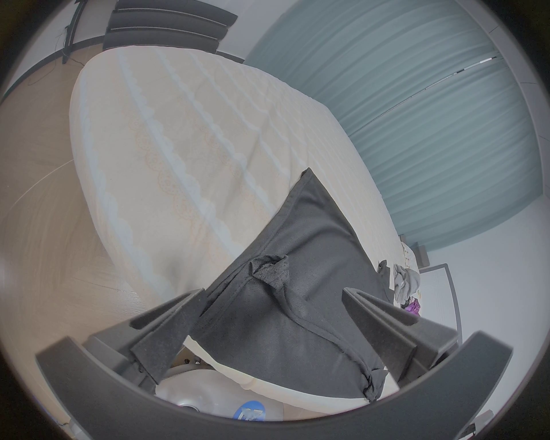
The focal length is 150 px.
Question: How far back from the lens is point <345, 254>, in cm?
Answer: 28.5 cm

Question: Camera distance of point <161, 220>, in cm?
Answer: 11.1 cm

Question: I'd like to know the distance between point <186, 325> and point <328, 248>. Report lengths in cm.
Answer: 23.6 cm

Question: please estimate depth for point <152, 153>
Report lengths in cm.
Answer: 11.6 cm

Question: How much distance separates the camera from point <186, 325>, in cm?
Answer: 6.7 cm

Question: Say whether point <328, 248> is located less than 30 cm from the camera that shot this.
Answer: yes

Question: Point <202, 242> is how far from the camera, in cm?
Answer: 12.9 cm

